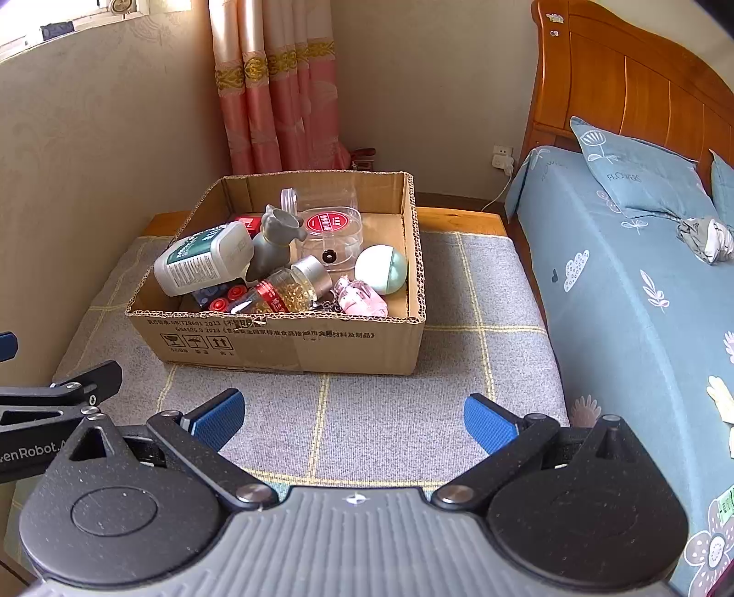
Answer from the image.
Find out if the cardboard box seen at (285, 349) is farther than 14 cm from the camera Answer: yes
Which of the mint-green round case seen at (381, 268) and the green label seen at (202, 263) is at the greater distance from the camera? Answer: the mint-green round case
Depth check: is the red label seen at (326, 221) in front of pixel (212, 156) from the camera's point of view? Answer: yes
